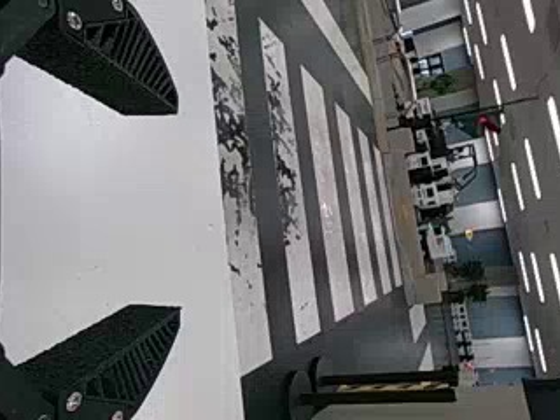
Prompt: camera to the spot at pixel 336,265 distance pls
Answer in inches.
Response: about 130.5 in

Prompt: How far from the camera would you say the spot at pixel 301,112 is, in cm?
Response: about 319.7 cm

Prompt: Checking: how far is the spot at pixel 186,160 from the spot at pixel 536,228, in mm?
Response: about 9743 mm

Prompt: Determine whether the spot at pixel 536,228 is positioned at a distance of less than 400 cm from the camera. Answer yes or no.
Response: no

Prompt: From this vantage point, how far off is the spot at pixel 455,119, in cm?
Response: about 596.4 cm

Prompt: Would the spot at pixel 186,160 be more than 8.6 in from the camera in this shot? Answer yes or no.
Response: yes

